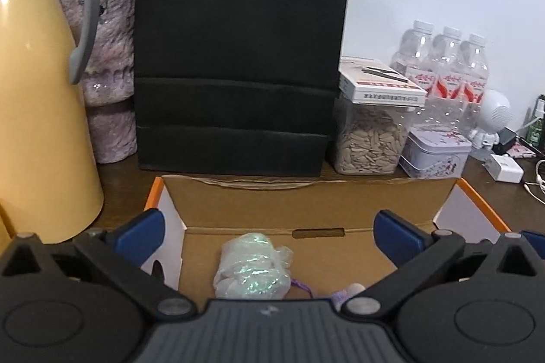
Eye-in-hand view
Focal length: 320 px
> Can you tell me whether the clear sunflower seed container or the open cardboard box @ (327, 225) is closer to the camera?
The open cardboard box.
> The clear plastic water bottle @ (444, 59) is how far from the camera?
Around 18.7 in.
